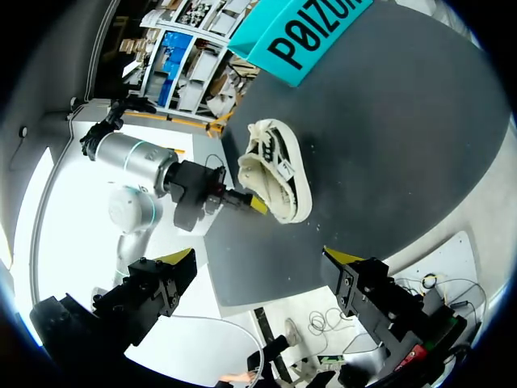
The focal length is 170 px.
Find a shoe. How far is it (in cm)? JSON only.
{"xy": [271, 171], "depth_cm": 30.2}
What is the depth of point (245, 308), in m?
1.193
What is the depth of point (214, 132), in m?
2.263
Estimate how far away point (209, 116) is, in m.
2.414
